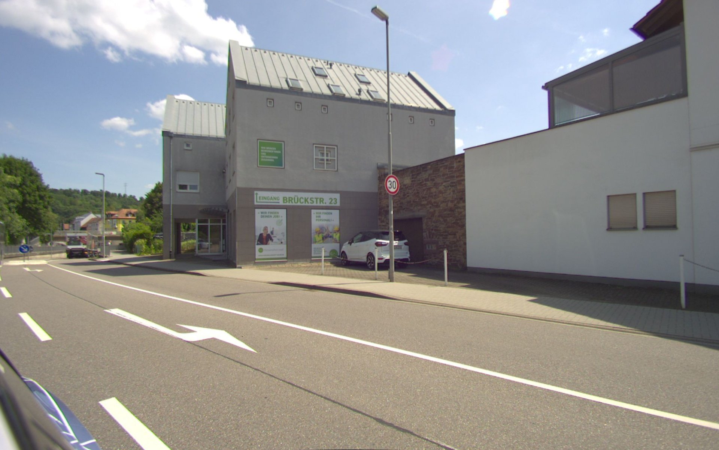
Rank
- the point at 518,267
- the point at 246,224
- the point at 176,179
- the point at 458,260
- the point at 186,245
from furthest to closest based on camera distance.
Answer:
1. the point at 186,245
2. the point at 176,179
3. the point at 246,224
4. the point at 458,260
5. the point at 518,267

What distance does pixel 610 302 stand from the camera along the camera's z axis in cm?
794

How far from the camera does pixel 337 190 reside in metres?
19.2

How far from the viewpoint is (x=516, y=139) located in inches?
486

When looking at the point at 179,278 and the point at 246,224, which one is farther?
the point at 246,224

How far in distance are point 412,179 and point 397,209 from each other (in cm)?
179

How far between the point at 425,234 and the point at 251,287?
849cm

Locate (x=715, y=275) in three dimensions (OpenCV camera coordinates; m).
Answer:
(8.07, 1.12, 8.35)

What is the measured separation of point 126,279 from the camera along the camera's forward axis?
48.4 ft

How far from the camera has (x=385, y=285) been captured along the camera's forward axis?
10894mm

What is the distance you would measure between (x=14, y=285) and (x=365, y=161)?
49.5ft

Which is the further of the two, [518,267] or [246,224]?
[246,224]

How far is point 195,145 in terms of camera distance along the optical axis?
26.5 metres

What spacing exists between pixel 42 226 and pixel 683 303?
3711 inches

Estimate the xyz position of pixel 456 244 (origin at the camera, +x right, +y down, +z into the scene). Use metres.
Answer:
(4.19, 0.83, 15.26)

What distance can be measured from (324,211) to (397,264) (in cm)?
538

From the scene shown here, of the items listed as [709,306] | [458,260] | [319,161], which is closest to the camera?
[709,306]

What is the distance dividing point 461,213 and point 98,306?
40.0 feet

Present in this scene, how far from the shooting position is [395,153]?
812 inches

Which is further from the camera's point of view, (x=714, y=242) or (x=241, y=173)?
(x=241, y=173)

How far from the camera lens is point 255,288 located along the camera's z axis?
37.0 feet

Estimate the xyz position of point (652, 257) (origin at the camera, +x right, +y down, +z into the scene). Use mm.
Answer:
(7452, 822, 9308)

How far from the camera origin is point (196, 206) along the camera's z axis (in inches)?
1038
